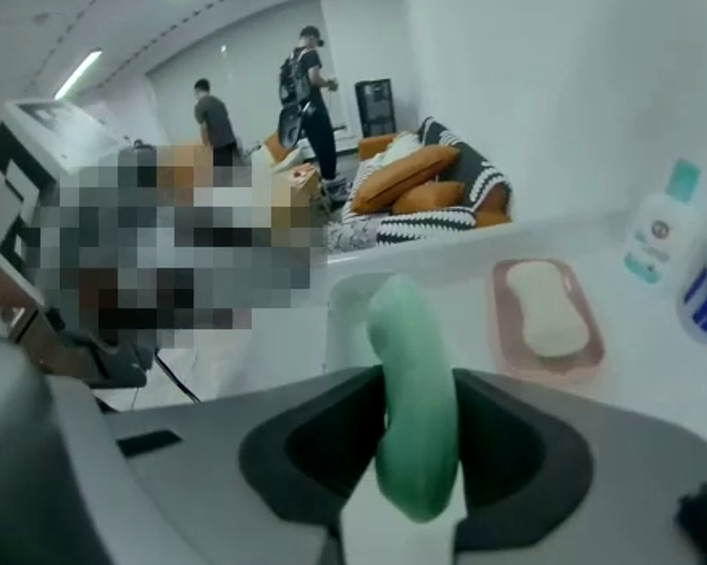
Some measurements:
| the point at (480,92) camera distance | 0.631 metres |
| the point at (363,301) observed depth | 0.230 metres |
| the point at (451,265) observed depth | 0.232 metres |
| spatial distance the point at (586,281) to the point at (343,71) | 3.798 metres |
